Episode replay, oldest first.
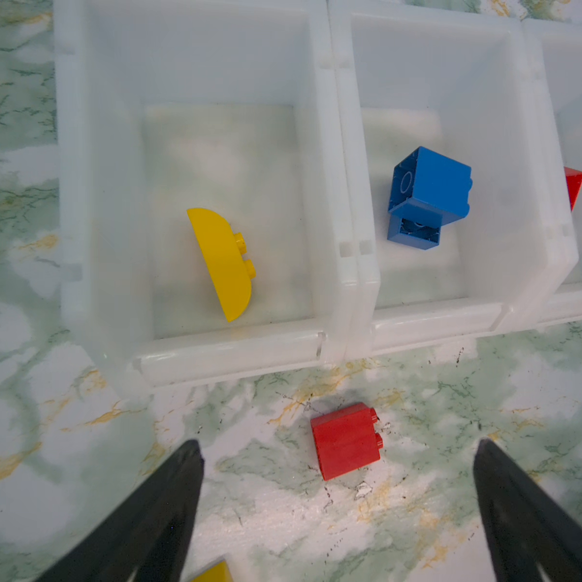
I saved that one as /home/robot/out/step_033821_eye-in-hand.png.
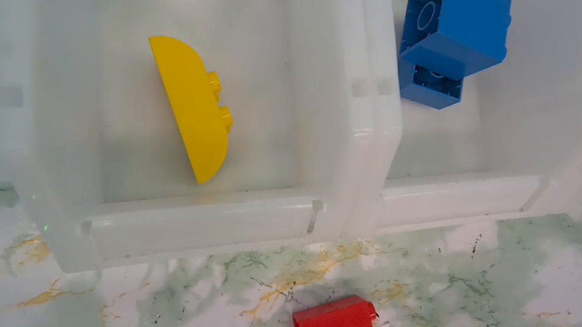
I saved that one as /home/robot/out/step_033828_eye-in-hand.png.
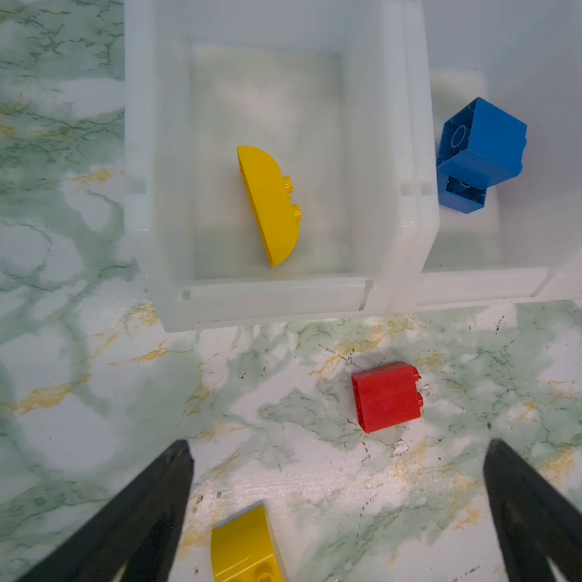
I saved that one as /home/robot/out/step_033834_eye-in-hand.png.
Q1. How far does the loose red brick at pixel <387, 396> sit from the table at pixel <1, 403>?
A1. 8.4 in.

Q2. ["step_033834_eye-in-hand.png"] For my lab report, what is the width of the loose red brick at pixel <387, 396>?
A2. 1.6 in.

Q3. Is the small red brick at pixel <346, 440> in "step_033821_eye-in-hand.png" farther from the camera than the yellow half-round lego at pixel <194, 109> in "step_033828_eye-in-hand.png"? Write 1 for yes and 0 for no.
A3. 1

